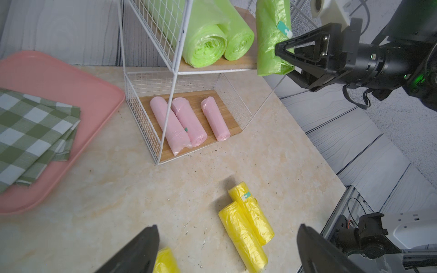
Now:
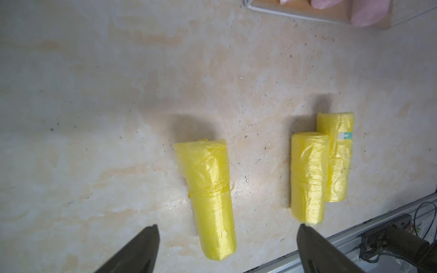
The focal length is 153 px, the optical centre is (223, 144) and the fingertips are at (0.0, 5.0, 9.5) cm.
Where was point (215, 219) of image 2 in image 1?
out of view
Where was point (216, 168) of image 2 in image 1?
[164, 270]
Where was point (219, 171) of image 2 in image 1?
[168, 270]
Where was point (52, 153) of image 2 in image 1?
out of view
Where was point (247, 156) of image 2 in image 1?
[193, 247]
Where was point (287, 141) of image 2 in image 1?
[218, 219]
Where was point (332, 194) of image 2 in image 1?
[263, 237]
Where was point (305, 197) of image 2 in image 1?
[245, 251]
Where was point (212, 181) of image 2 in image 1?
out of view
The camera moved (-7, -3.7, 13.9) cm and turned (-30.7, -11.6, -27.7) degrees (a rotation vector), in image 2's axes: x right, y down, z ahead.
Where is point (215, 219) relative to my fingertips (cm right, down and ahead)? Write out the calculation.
In image 1: out of view, so can't triangulate
Depth ≈ 17.9 cm
Right of the camera ≈ -1.0 cm
Down from the camera ≈ 8.2 cm
Offset = (right, down, depth) − fingertips = (-1.0, 8.2, 17.9) − (0.0, 5.0, 9.5) = (-1.0, 3.2, 8.4) cm
Between the fingers? no
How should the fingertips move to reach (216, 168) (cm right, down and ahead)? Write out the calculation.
In image 1: (164, 270)
Lens distortion: small, but non-square pixels can throw off triangulation
Depth ≈ 17.1 cm
Right of the camera ≈ -0.9 cm
Down from the camera ≈ 2.5 cm
Offset = (right, down, depth) − fingertips = (-0.9, 2.5, 17.1) − (0.0, 5.0, 9.5) = (-0.9, -2.5, 7.6) cm
Between the fingers? no
